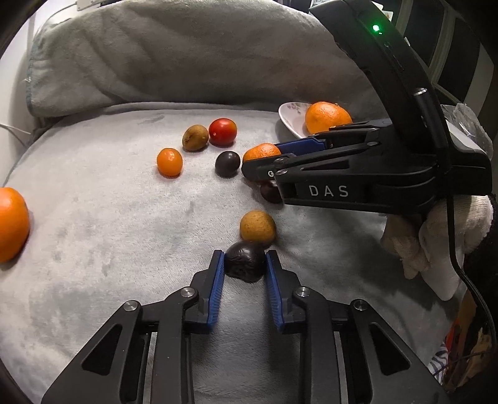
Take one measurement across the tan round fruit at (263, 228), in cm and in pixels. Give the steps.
Physical span ≈ 2.7 cm
Edge pixels: (240, 221), (276, 233)
Span in pixels = √((276 − 240)² + (233 − 221)²) = 38 px
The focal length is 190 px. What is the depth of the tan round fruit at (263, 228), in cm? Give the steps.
Distance = focal length × physical span ÷ span in pixels = 190 × 2.7 ÷ 38 = 13.5 cm
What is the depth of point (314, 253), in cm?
14.0
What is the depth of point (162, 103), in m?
0.245
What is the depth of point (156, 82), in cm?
21.6
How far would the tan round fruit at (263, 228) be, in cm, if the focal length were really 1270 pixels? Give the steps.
Distance = focal length × physical span ÷ span in pixels = 1270 × 2.7 ÷ 38 = 90.2 cm
